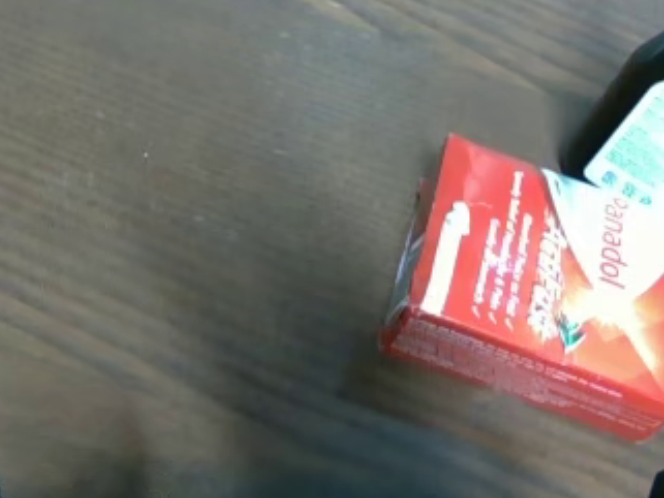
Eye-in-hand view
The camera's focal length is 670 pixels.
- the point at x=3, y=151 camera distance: 223 millimeters
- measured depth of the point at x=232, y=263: 219 millimeters
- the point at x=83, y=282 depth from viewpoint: 204 millimeters
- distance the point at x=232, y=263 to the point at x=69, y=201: 58 millimeters
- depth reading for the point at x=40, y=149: 226 millimeters
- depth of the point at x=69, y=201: 218 millimeters
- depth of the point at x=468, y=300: 193 millimeters
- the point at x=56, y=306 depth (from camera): 198 millimeters
